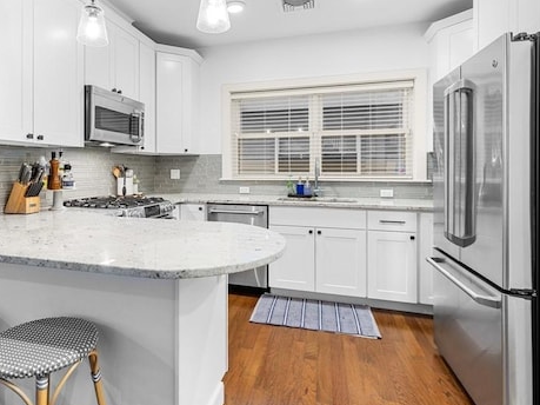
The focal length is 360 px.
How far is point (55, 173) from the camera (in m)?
2.62
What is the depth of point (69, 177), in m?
2.75
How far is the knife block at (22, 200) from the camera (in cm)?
228.5
